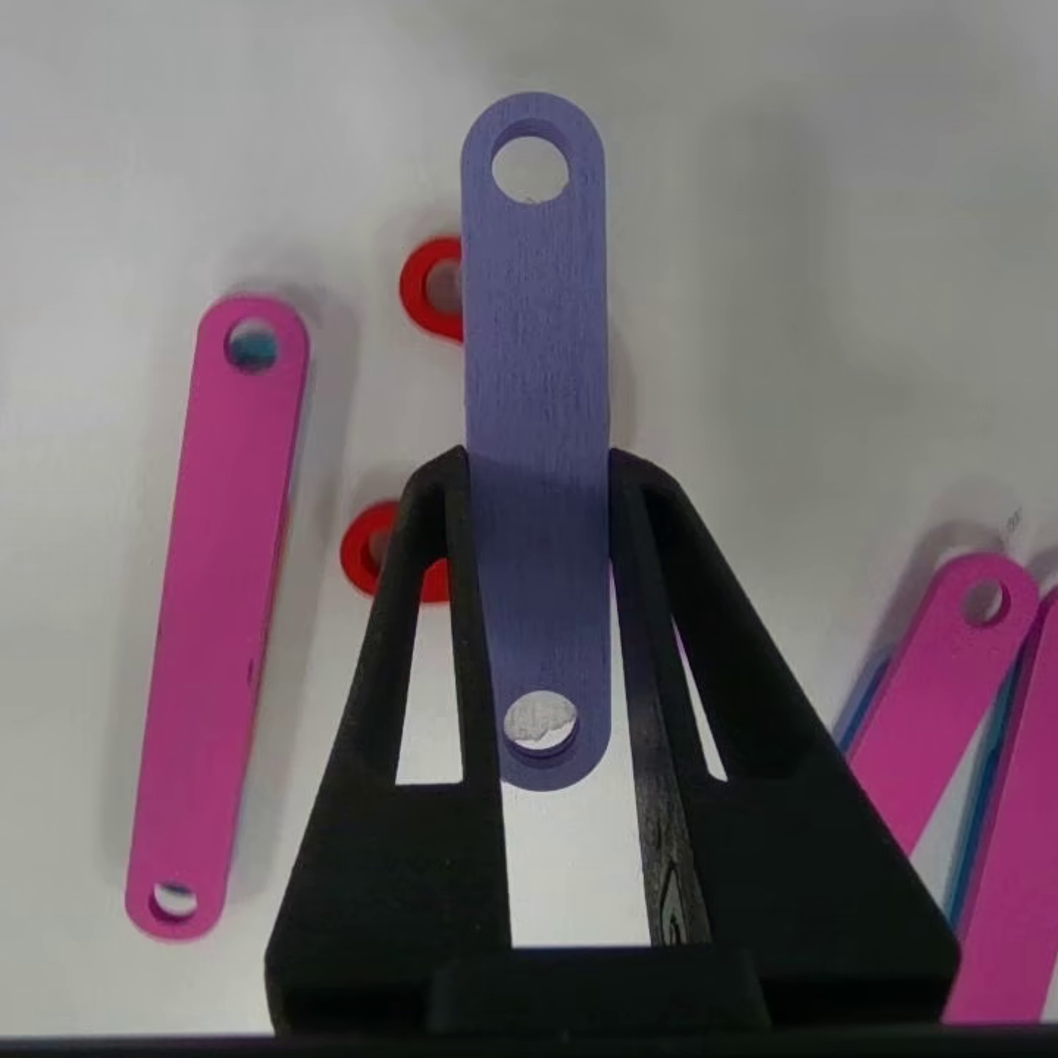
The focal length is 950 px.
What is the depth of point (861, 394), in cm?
18.0
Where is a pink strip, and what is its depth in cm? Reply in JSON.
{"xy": [243, 401], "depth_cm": 17.2}
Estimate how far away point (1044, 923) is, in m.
0.189
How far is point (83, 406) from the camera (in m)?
0.180
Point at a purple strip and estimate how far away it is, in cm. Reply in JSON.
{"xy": [531, 244], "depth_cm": 12.0}
